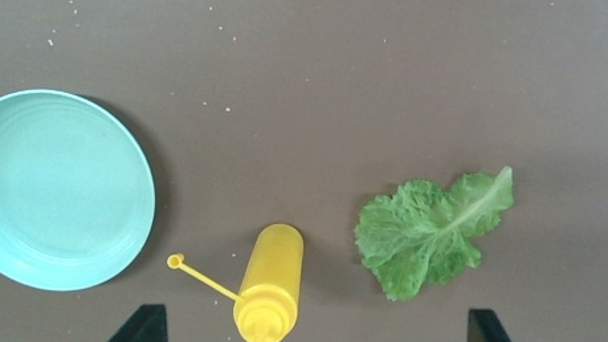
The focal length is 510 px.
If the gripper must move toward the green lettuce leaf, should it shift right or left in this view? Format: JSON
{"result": "right"}
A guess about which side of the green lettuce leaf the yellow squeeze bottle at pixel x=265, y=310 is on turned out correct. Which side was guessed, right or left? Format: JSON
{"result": "left"}
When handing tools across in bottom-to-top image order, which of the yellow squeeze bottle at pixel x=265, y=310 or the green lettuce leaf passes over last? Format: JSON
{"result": "the green lettuce leaf"}
